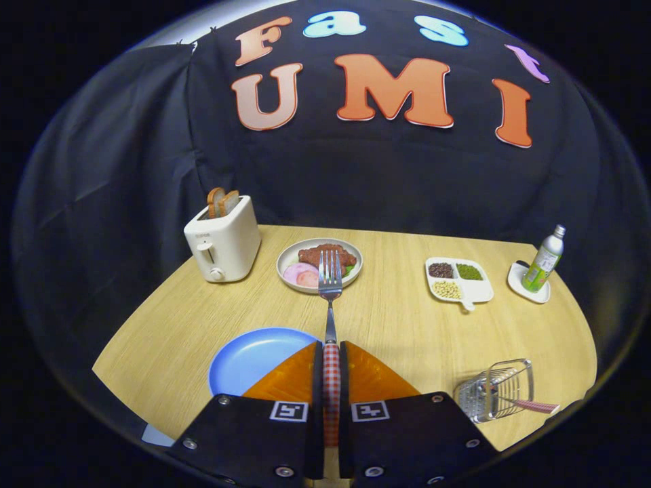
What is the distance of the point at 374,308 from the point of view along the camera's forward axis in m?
0.41

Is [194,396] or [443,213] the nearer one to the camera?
[194,396]

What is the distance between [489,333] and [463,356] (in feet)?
0.27

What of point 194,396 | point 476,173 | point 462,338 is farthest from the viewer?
point 476,173

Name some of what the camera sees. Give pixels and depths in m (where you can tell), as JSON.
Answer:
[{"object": "white divided tray", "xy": [458, 279], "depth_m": 0.422}, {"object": "green-labelled bottle", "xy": [545, 259]}, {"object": "small white coaster", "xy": [541, 295]}, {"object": "table", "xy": [394, 325], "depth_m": 0.358}, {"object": "cream toaster", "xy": [222, 247], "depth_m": 0.433}]

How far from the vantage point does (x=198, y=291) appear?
1.515 ft

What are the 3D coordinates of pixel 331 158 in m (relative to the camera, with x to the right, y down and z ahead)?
(0.019, -0.319, 0.672)

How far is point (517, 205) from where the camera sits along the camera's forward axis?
0.53 metres

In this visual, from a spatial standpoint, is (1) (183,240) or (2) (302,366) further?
(1) (183,240)

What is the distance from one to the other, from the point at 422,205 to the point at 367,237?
22.4 cm

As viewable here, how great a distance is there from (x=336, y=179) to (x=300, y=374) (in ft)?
2.29

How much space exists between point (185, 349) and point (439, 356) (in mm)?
447

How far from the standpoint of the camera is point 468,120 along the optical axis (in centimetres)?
45.0

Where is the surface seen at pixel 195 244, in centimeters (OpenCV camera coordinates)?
(-27.8, -0.2, 41.9)

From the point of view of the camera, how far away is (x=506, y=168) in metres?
0.48

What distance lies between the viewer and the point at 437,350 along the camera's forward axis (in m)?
0.29

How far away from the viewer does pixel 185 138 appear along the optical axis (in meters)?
0.71

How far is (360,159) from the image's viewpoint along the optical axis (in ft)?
2.12
